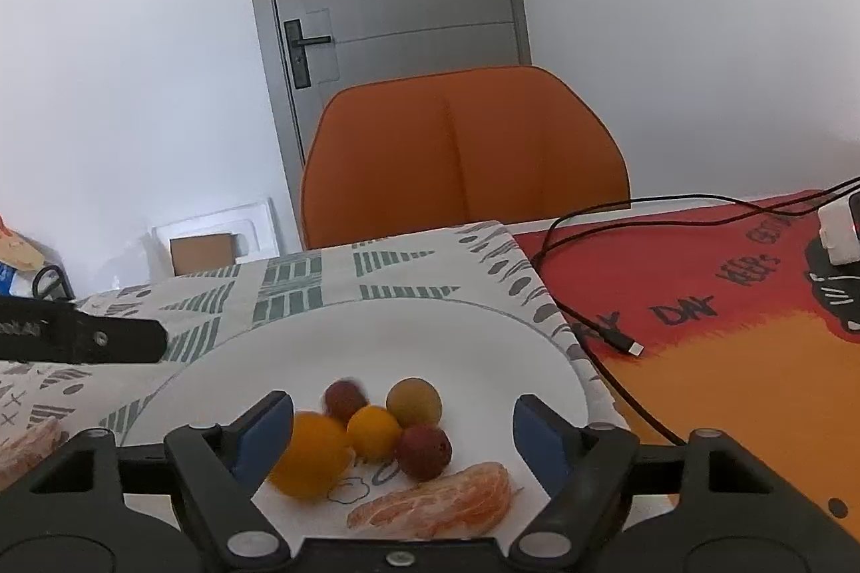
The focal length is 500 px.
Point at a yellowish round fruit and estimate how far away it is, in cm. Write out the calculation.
Pixel: (414, 402)
Edges: (384, 404), (441, 400)
Size in pixels = sqrt((441 - 384)**2 + (404 - 400)**2) = 57 px
True size ~ 2.6 cm
Distance = focal length * true size / size in pixels = 500 * 2.6 / 57 = 22.8 cm
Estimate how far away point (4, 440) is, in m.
0.265
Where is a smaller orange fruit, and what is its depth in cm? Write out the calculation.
Pixel: (373, 433)
Edges: (364, 461), (380, 407)
Size in pixels = sqrt((380 - 364)**2 + (461 - 407)**2) = 56 px
True size ~ 2.5 cm
Distance = focal length * true size / size in pixels = 500 * 2.5 / 56 = 22.3 cm
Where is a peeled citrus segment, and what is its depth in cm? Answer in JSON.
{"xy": [432, 502], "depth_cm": 16.6}
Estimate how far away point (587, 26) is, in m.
1.123
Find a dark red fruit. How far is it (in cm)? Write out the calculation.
Pixel: (424, 451)
Edges: (397, 461), (450, 443)
Size in pixels = sqrt((450 - 397)**2 + (461 - 443)**2) = 56 px
True size ~ 2.3 cm
Distance = focal length * true size / size in pixels = 500 * 2.3 / 56 = 20.5 cm
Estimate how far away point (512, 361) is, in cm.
23.1
